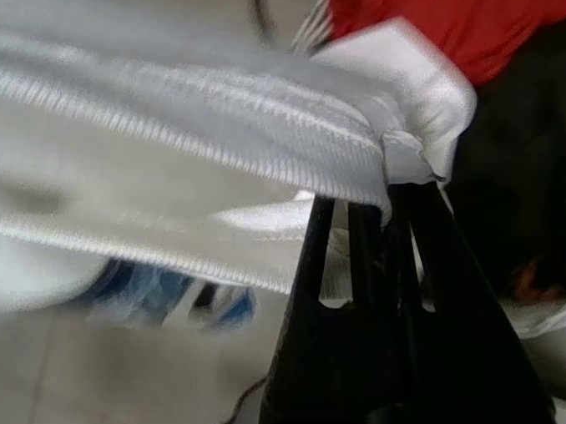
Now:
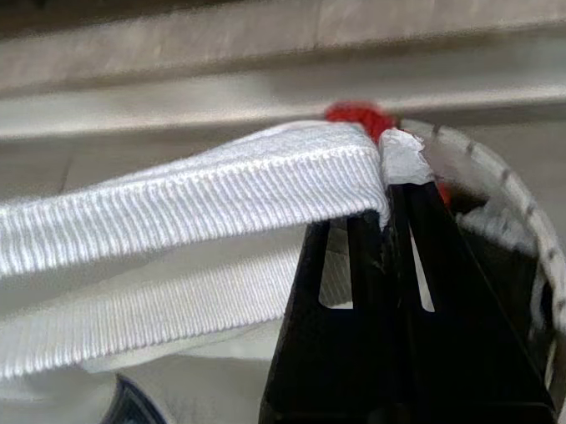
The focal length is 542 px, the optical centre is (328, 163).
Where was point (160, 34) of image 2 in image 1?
out of view
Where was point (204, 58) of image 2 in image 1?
out of view
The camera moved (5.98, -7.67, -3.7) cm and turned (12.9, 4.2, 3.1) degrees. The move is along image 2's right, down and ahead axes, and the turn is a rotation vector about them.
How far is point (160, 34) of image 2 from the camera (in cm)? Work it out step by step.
Match in image 1: out of view, so can't triangulate
Depth by eye ≈ 76.6 cm
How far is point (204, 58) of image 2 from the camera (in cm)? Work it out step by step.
Match in image 1: out of view, so can't triangulate
Depth by eye ≈ 72.9 cm
